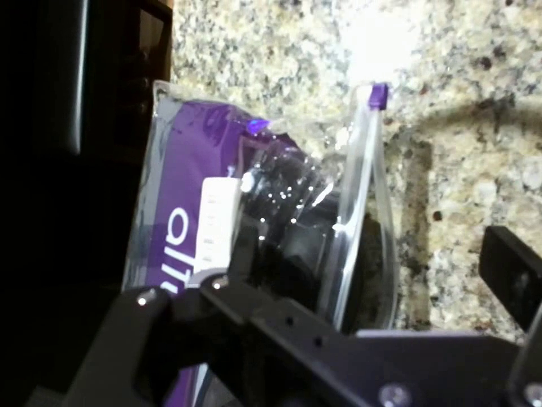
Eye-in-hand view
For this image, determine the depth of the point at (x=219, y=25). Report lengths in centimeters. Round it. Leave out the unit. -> 26
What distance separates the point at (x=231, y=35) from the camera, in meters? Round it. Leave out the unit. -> 0.26
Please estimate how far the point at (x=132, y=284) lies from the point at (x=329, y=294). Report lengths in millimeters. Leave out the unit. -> 123
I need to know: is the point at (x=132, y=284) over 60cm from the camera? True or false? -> false
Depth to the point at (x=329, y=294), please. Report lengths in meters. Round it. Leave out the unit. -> 0.16
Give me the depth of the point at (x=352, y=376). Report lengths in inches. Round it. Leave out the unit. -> 3
